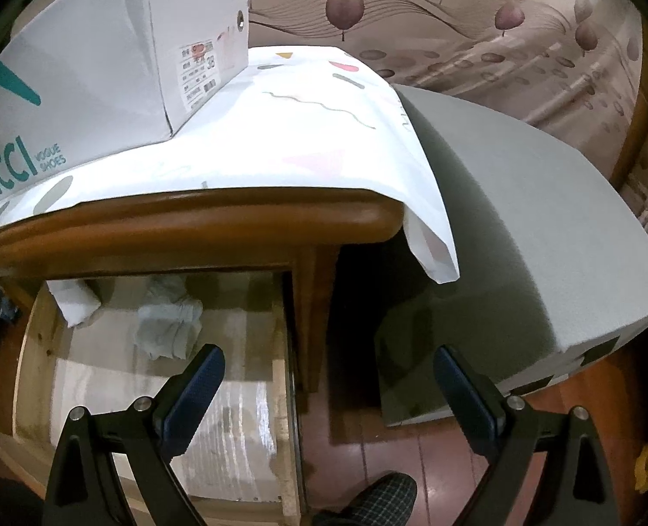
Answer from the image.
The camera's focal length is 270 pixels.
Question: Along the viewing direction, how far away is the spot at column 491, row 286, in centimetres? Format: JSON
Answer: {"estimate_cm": 14.8}

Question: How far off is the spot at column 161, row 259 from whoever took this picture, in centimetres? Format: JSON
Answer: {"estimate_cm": 15.2}

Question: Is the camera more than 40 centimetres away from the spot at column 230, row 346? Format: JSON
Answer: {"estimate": false}

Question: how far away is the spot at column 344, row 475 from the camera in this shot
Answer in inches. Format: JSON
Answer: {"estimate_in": 15.5}

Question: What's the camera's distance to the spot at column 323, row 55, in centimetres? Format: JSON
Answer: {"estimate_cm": 28.3}

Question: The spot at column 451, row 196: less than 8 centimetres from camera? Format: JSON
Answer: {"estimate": false}

